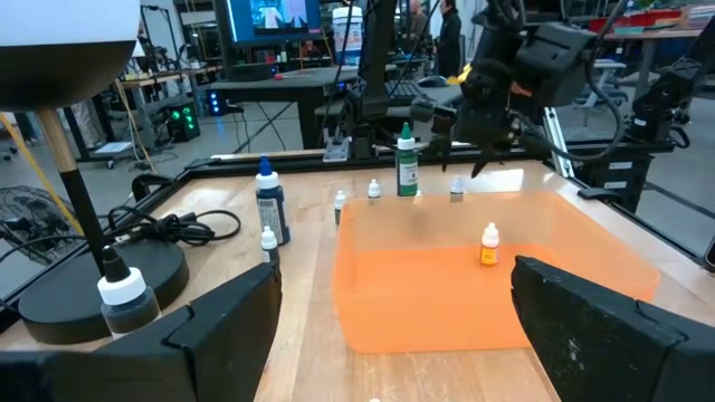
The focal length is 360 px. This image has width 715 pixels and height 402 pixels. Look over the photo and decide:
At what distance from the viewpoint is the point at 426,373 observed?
0.28m

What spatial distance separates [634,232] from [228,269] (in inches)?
19.56

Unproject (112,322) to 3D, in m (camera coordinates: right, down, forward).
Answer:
(-0.171, 0.081, 0.246)

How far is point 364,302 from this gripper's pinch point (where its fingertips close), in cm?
17.1

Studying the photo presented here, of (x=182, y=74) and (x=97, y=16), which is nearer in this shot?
(x=97, y=16)

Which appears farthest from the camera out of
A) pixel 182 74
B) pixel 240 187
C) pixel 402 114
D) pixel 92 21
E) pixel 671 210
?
pixel 182 74

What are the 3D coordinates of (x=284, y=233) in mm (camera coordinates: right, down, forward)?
(-99, 38, 471)

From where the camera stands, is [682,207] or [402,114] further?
[682,207]

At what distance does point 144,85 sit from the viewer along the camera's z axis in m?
3.41

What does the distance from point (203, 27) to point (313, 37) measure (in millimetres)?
2956

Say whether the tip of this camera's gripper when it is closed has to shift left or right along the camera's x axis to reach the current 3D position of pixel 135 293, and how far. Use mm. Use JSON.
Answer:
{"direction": "left", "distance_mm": 165}

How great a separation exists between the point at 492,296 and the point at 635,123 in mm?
672

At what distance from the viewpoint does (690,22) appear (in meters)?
3.08

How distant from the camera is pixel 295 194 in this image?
0.63 m

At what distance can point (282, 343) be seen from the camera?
0.32 m

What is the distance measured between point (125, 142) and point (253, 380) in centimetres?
428.1

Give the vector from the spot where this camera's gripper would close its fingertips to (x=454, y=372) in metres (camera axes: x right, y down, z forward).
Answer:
(0.062, 0.110, 0.166)

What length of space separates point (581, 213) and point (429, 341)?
198 millimetres

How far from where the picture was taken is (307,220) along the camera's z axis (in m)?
0.53

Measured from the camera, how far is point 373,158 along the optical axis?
2.433ft

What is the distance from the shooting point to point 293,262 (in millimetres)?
431

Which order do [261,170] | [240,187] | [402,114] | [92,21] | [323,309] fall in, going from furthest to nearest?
[402,114] → [240,187] → [261,170] → [323,309] → [92,21]

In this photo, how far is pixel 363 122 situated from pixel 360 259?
37.0 cm

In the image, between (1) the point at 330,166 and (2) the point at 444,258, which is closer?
(2) the point at 444,258

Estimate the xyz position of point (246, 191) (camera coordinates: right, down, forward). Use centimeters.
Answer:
(-20.8, -2.4, 65.9)

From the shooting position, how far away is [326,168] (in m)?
0.74

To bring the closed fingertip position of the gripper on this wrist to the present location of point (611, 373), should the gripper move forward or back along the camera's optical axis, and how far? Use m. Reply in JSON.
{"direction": "back", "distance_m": 0.041}
